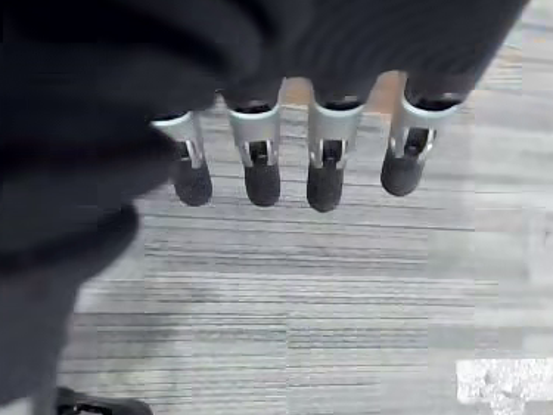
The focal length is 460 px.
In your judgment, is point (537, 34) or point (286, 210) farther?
point (537, 34)

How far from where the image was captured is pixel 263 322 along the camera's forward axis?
57.6 cm

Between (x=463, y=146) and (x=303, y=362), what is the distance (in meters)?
0.383

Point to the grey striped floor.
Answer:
[480,341]

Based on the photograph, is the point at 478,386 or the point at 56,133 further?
the point at 478,386

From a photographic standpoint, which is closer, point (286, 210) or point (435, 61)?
point (435, 61)

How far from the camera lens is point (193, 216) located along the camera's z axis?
59.7 cm

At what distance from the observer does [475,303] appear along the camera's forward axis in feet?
2.054

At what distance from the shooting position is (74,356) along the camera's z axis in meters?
0.535

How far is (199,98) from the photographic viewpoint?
0.276ft

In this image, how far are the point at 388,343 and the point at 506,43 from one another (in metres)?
0.494

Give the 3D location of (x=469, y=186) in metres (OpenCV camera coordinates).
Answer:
(0.273, -0.028, 0.671)

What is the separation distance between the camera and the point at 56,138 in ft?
0.201

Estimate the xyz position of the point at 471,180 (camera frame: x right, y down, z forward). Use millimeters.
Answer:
(276, -37, 673)

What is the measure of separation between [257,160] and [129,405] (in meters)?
0.421

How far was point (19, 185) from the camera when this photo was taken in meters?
0.068

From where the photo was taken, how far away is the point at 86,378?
529 mm

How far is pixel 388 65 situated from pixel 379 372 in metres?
0.549
